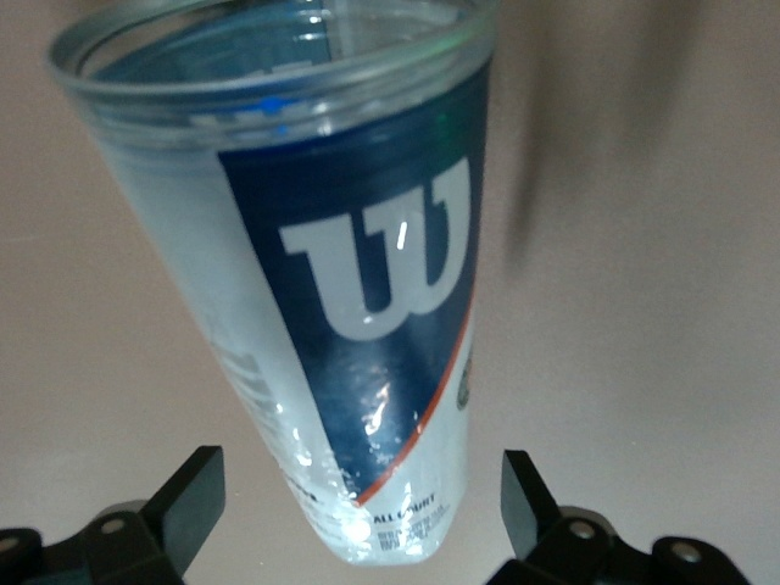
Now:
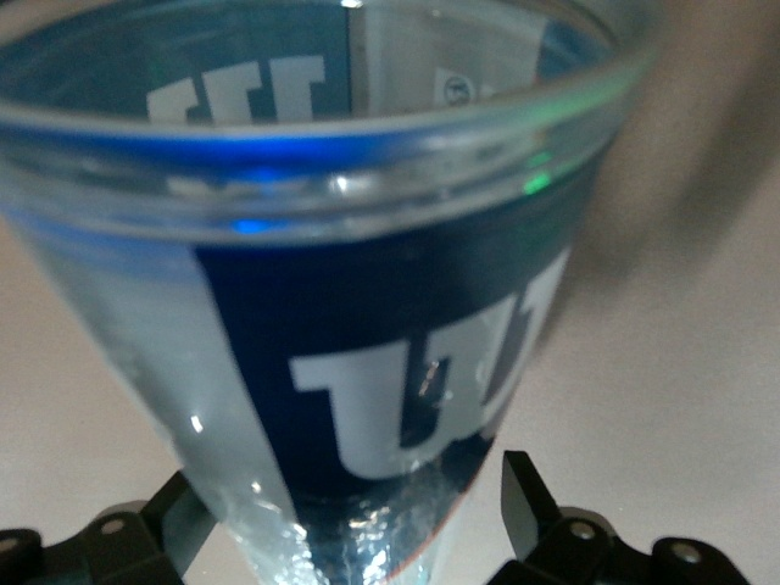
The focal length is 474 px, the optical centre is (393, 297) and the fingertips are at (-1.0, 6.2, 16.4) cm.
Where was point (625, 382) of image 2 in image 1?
[611, 298]
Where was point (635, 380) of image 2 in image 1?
[620, 296]
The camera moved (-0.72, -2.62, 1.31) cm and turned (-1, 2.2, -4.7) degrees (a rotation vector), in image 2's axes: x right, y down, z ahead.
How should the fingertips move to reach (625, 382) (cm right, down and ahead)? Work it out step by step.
Match in image 1: (611, 298)
Lens distortion: small
Corrected for the turn = (611, 298) rotated by (1, -2.2, 4.7) degrees = (589, 307)
Shift in y = 307 - 382 = -75 px
Pixels from centre = 307 - 297 = 10 px
Depth = (focal length * move down - pixels from centre * move ahead) / shift = (474 * (-2.62) - 10 * 1.31) / (-75) = (-1241.88 - 13.1) / (-75) = -1254.98 / (-75) = 16.7 cm
Right of the camera = (x - centre x) * depth / focal length = (625 - 393) * 16.7 / 474 = 8.2 cm
Down from the camera = (y - centre y) * depth / focal length = (382 - 297) * 16.7 / 474 = 3.0 cm
Offset = (right, down, depth) - fingertips = (8.2, 3.0, 16.7) - (-1.0, 6.2, 16.4) = (9.2, -3.2, 0.3) cm
Between the fingers? no
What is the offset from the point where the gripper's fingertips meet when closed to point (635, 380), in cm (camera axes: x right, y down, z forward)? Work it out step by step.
Match in image 1: (620, 296)
Lens distortion: small
Corrected for the turn = (620, 296) rotated by (1, -2.2, 4.7) degrees = (598, 305)
Shift in y = 305 - 380 = -75 px
Pixels from centre = 305 - 297 = 8 px
Depth = (focal length * move down - pixels from centre * move ahead) / shift = (474 * (-2.62) - 8 * 1.31) / (-75) = (-1241.88 - 10.48) / (-75) = -1252.36 / (-75) = 16.7 cm
Right of the camera = (x - centre x) * depth / focal length = (635 - 393) * 16.7 / 474 = 8.5 cm
Down from the camera = (y - centre y) * depth / focal length = (380 - 297) * 16.7 / 474 = 2.9 cm
Offset = (right, down, depth) - fingertips = (8.5, 2.9, 16.7) - (-1.0, 6.2, 16.4) = (9.5, -3.3, 0.3) cm
Between the fingers? no
